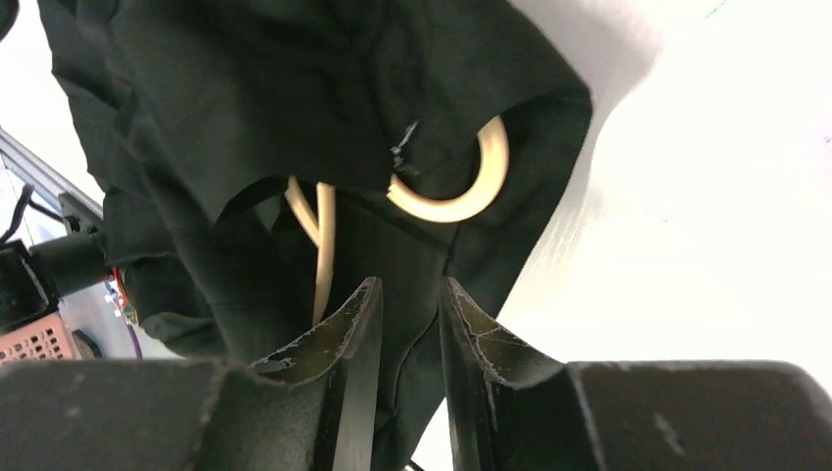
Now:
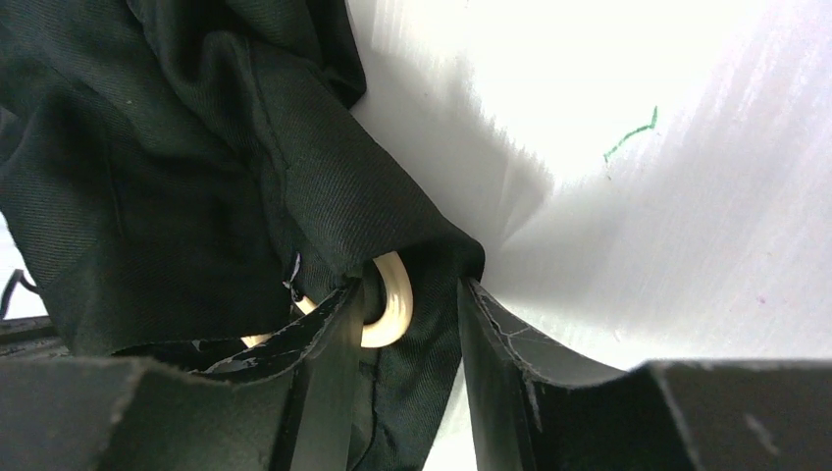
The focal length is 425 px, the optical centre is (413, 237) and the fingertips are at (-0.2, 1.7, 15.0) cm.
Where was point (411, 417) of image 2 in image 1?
[481, 289]
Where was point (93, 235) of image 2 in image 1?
[226, 78]
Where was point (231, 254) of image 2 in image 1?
[346, 119]
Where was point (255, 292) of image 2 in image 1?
[362, 155]
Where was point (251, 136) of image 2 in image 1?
[370, 10]
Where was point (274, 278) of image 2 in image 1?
[382, 143]
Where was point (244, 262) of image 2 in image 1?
[358, 127]
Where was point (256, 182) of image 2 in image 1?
[363, 56]
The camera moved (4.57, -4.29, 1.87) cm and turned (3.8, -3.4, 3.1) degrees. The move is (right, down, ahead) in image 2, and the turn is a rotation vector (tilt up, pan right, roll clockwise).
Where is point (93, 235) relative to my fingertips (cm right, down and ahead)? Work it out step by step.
In image 1: (226, 78)
Lens distortion: small
Corrected for the turn = (226, 78) rotated by (-3.8, 3.4, -3.1) degrees = (252, 122)
Parallax in x = 252 − 93 = 159 px
Pixels from centre = 252 − 413 = -161 px
Depth = (focal length × move right − pixels from centre × move ahead) / parallax = (425 × 4.57 − (-161) × 1.87) / 159 = (1942.25 − (-301.07)) / 159 = 2243.32 / 159 = 14.1 cm
Right of the camera = (x − centre x) × depth / focal length = (93 − 413) × 14.1 / 425 = -10.6 cm
Down from the camera = (y − centre y) × depth / focal length = (235 − 237) × 14.1 / 425 = -0.1 cm
Offset = (right, down, depth) − fingertips = (-10.6, -0.1, 14.1) − (-0.2, 1.7, 15.0) = (-10.4, -1.8, -0.9) cm
Would closing now pinch that exact spot? no
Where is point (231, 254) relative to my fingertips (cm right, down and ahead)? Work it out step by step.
In image 1: (346, 119)
Lens distortion: small
Corrected for the turn = (346, 119) rotated by (-3.8, 3.4, -3.1) degrees = (367, 153)
Parallax in x = 367 − 231 = 136 px
Pixels from centre = 367 − 413 = -46 px
Depth = (focal length × move right − pixels from centre × move ahead) / parallax = (425 × 4.57 − (-46) × 1.87) / 136 = (1942.25 − (-86.02)) / 136 = 2028.27 / 136 = 14.9 cm
Right of the camera = (x − centre x) × depth / focal length = (231 − 413) × 14.9 / 425 = -6.4 cm
Down from the camera = (y − centre y) × depth / focal length = (254 − 237) × 14.9 / 425 = 0.6 cm
Offset = (right, down, depth) − fingertips = (-6.4, 0.6, 14.9) − (-0.2, 1.7, 15.0) = (-6.2, -1.1, -0.1) cm
Would closing now pinch that exact spot? no
